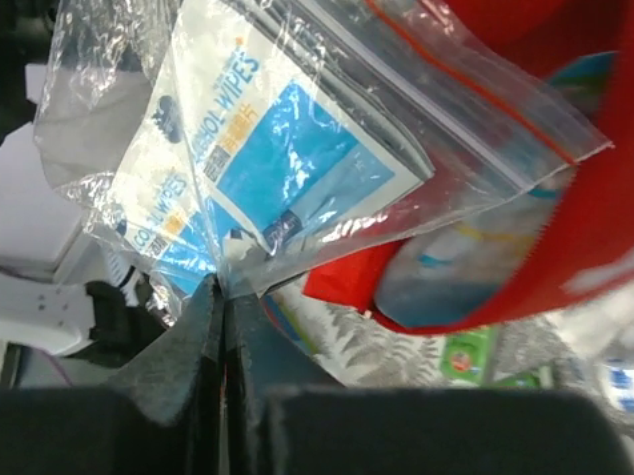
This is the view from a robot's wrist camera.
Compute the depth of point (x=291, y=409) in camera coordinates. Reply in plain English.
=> In this image, the depth of point (x=291, y=409) is roughly 3.5 cm.
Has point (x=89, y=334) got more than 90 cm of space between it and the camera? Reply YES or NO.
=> NO.
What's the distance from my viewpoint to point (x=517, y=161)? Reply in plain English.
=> In camera coordinates, point (x=517, y=161) has a depth of 13.4 cm.
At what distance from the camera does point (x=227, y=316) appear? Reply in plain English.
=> Seen from the camera, point (x=227, y=316) lies at a depth of 11.1 cm.
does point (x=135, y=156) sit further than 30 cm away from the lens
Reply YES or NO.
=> NO.
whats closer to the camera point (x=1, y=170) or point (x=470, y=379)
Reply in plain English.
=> In the depth comparison of point (x=1, y=170) and point (x=470, y=379), the closer one is point (x=470, y=379).
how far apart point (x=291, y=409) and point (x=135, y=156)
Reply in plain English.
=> The distance of point (x=291, y=409) from point (x=135, y=156) is about 12.1 cm.
